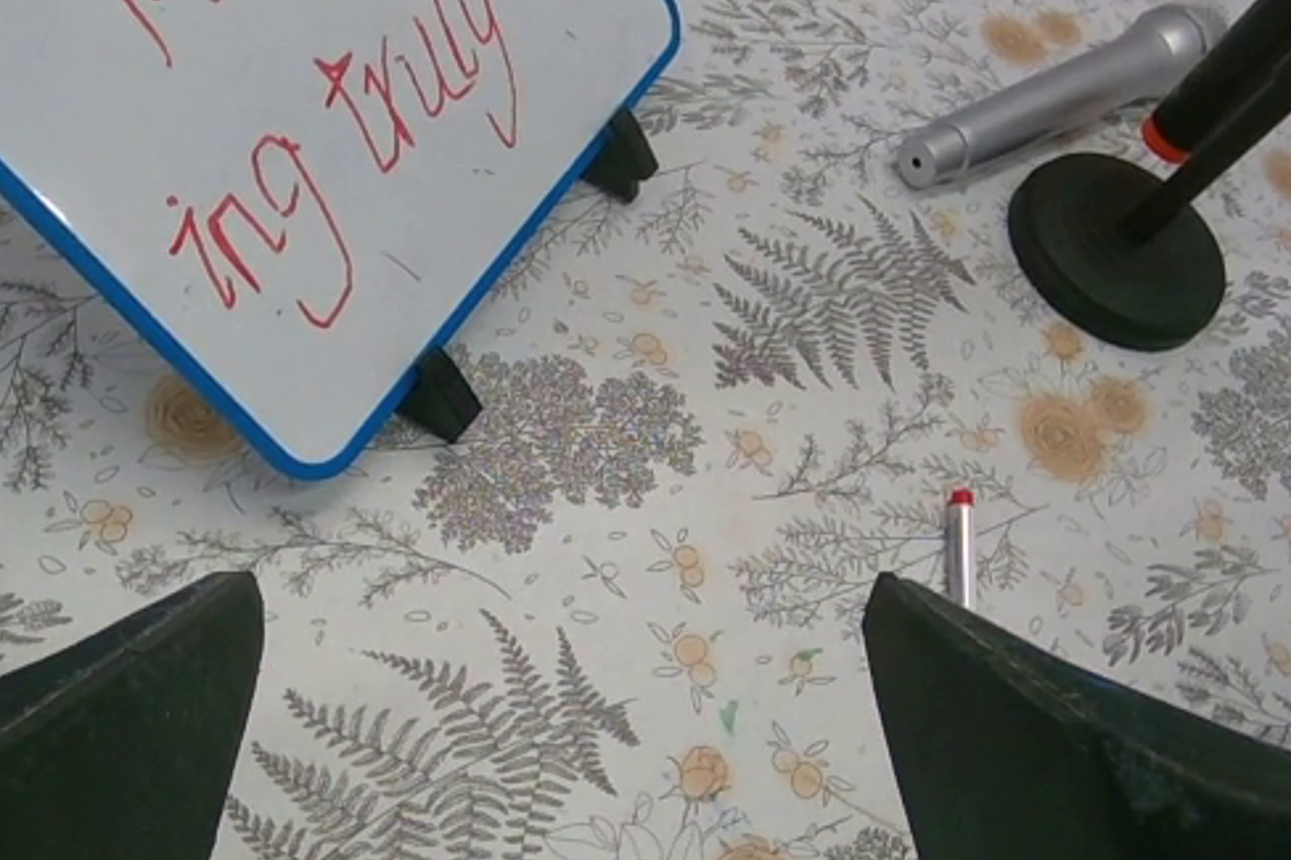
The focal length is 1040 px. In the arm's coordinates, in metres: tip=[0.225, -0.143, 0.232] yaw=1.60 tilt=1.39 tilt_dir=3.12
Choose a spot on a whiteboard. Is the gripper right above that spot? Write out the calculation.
Whiteboard: pixel (287, 75)
Where the gripper would land: (402, 848)
Offset right in the picture ≈ -0.067 m
Offset up in the picture ≈ 0.227 m
Picture right, in the arm's axes = (cos(yaw), sin(yaw)) = (cos(1.60), sin(1.60)) = (-0.029, 1.000)
Picture up, in the arm's axes = (-sin(yaw), cos(yaw)) = (-1.000, -0.029)
Move = offset right × picture right + offset up × picture up = -0.067 × (-0.029, 1.000) + 0.227 × (-1.000, -0.029) = (-0.225, -0.074) m
New position = tip + move = (0.225, -0.143) + (-0.225, -0.074) = (0.000, -0.217) m
Distance to move = √((-0.225)² + (-0.074)²) = 0.237 m
Lined up (within 0.02 m)? 0.237 ≥ 0.02, so no
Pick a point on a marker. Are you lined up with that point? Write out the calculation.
Marker: pixel (961, 546)
Where the gripper would land: (402, 848)
Offset right in the picture ≈ 0.217 m
Offset up in the picture ≈ 0.125 m
Picture right, in the arm's axes = (cos(yaw), sin(yaw)) = (cos(1.60), sin(1.60)) = (-0.029, 1.000)
Picture up, in the arm's axes = (-sin(yaw), cos(yaw)) = (-1.000, -0.029)
Move = offset right × picture right + offset up × picture up = 0.217 × (-0.029, 1.000) + 0.125 × (-1.000, -0.029) = (-0.131, 0.213) m
New position = tip + move = (0.225, -0.143) + (-0.131, 0.213) = (0.094, 0.070) m
Distance to move = √((-0.131)² + 0.213²) = 0.250 m
Lined up (within 0.02 m)? 0.250 ≥ 0.02, so no
